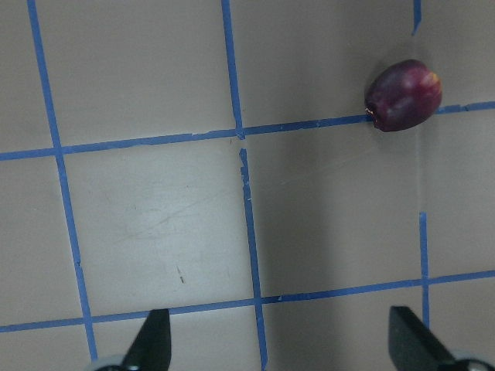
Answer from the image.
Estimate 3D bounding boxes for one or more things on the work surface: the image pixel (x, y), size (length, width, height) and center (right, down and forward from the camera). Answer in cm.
dark purple plum: [406, 93]; [7.8, 7.4, 6.1]; [18.5, -10.8, 44.1] cm

